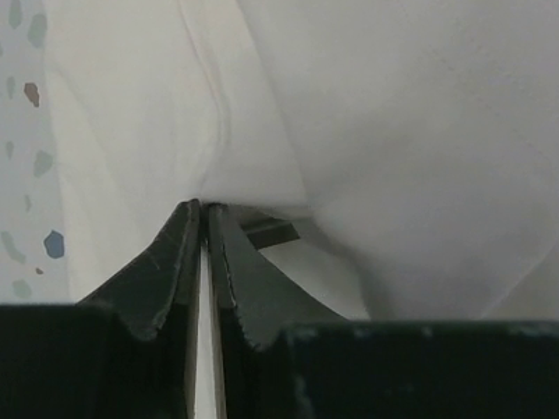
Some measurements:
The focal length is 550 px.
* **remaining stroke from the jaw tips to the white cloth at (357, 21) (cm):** 2.2
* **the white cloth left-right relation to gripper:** right
